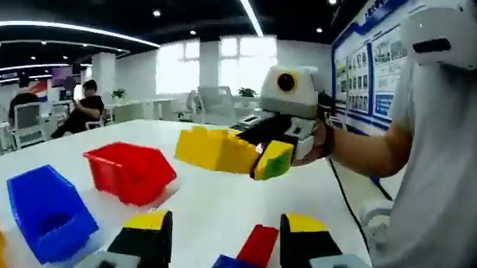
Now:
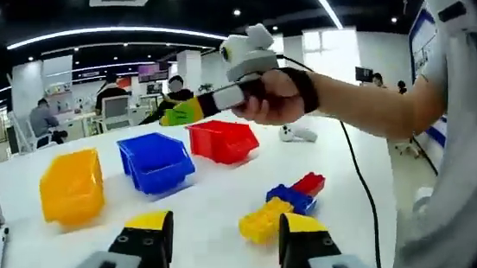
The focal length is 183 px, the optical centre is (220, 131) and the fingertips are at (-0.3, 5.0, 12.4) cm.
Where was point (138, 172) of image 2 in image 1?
[29, 236]
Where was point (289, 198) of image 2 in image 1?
out of view
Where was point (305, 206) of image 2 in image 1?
out of view
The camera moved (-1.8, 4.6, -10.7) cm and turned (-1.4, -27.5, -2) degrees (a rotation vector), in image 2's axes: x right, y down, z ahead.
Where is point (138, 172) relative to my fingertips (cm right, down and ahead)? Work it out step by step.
In image 1: (29, 236)
Lens distortion: too large to triangulate
Depth by eye ≈ 28.8 cm
Right of the camera ≈ -14.2 cm
Down from the camera ≈ 7.1 cm
Offset = (right, down, depth) - fingertips = (-14.2, 7.1, 28.8) - (-0.3, 5.0, 12.4) = (-13.9, 2.1, 16.4) cm
Between the fingers? no
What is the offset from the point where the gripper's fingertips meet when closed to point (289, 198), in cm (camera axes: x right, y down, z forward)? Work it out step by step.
In image 1: out of view, so can't triangulate
Depth by eye ≈ 21.4 cm
Right of the camera ≈ 8.9 cm
Down from the camera ≈ 8.7 cm
Offset = (right, down, depth) - fingertips = (8.9, 8.7, 21.4) - (-0.3, 5.0, 12.4) = (9.2, 3.7, 9.0) cm
Between the fingers? no
